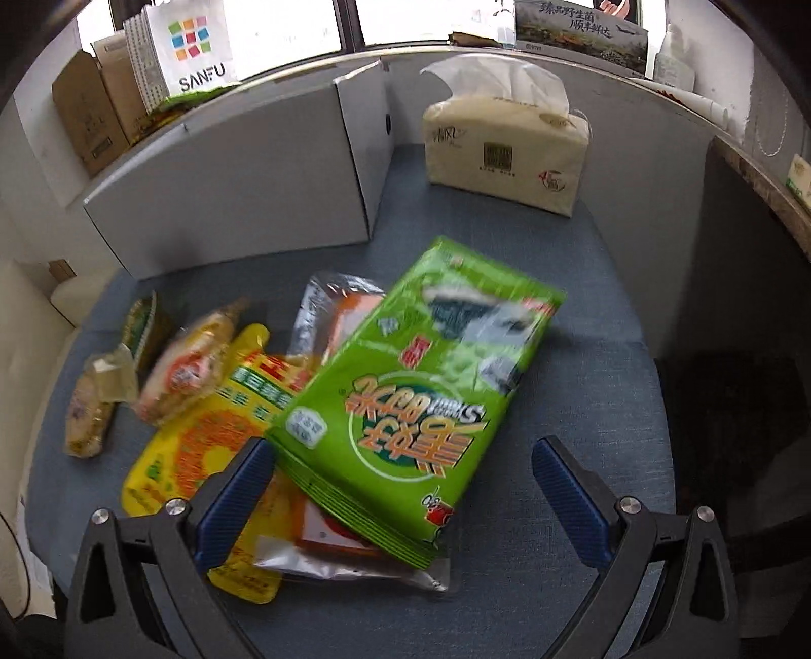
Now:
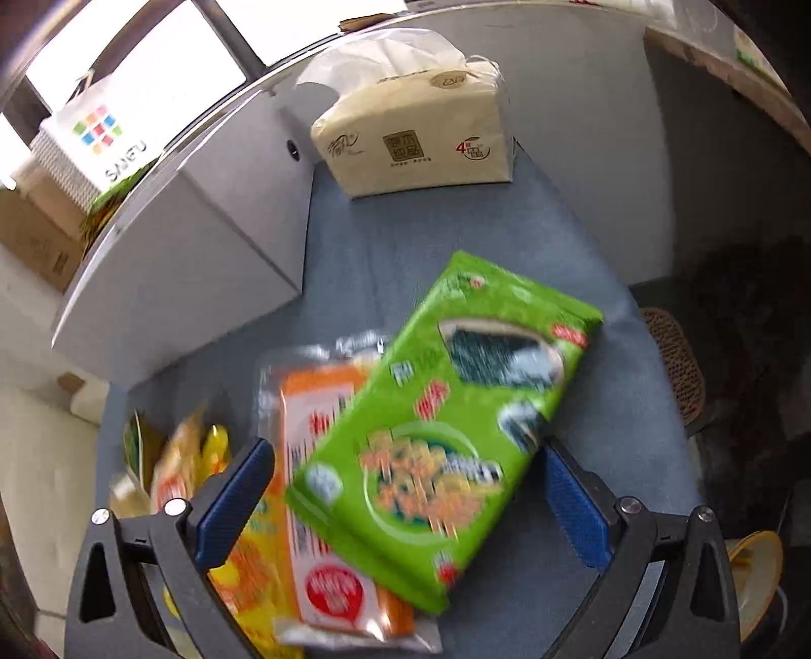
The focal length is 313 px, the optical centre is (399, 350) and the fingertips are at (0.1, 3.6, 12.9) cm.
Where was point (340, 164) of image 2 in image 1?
[436, 150]
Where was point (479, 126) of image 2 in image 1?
[565, 166]
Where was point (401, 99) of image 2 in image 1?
[513, 119]
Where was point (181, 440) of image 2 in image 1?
[217, 322]
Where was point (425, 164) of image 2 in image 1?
[507, 177]
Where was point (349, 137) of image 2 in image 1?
[457, 131]
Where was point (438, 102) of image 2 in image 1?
[541, 133]
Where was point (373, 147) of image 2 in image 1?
[471, 148]
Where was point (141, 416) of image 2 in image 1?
[159, 298]
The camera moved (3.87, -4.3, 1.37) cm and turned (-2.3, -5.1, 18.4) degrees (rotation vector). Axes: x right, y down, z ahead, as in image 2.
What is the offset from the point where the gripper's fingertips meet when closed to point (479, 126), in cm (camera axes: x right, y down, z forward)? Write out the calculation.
In image 1: (565, 166)
Lens distortion: too large to triangulate
Depth by eye ≈ 15.0 cm
Right of the camera ≈ 4.9 cm
Down from the camera ≈ -13.7 cm
From the fingertips = (right, down, depth) - fingertips = (4.9, -13.7, 15.0) - (0.1, 3.6, 12.9) = (4.8, -17.3, 2.1) cm
Is that point where the fingertips would close? no
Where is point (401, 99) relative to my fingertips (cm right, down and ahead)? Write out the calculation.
In image 1: (513, 119)
Lens distortion: too large to triangulate
Depth by eye ≈ 14.9 cm
Right of the camera ≈ 0.1 cm
Down from the camera ≈ -15.8 cm
From the fingertips = (right, down, depth) - fingertips = (0.1, -15.8, 14.9) - (0.1, 3.6, 12.9) = (0.0, -19.4, 2.0) cm
Is that point where the fingertips would close? no
